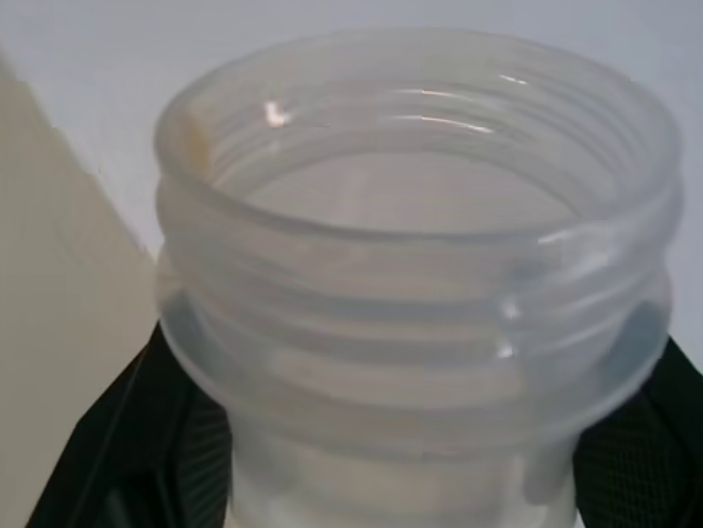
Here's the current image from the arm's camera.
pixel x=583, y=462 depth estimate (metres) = 0.076
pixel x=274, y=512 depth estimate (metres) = 0.084
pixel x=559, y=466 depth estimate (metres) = 0.078
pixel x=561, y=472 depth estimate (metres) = 0.079
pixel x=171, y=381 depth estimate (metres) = 0.067
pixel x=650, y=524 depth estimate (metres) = 0.068
